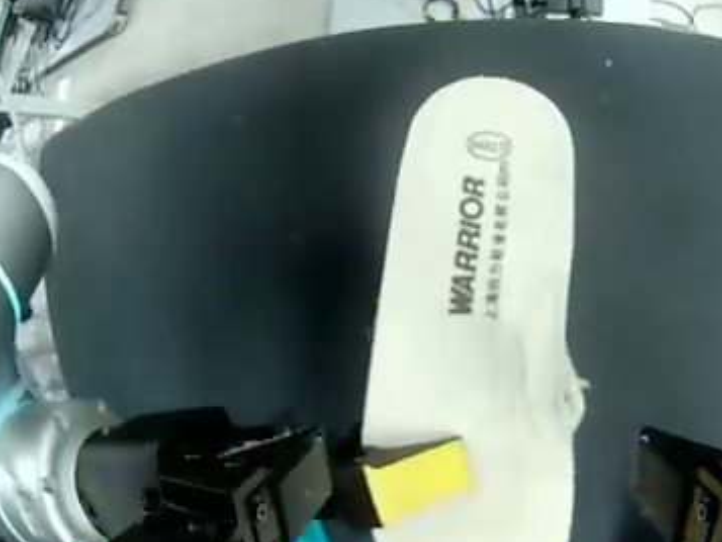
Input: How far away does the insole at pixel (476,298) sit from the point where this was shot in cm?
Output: 14.7 cm.
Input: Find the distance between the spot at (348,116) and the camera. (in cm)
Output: 31.5 cm.
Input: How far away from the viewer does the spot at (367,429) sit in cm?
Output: 15.3 cm.
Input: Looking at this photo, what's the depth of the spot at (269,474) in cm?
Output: 8.2 cm.
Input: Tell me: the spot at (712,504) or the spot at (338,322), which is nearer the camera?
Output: The spot at (712,504).
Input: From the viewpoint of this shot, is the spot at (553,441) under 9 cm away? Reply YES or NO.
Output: NO.
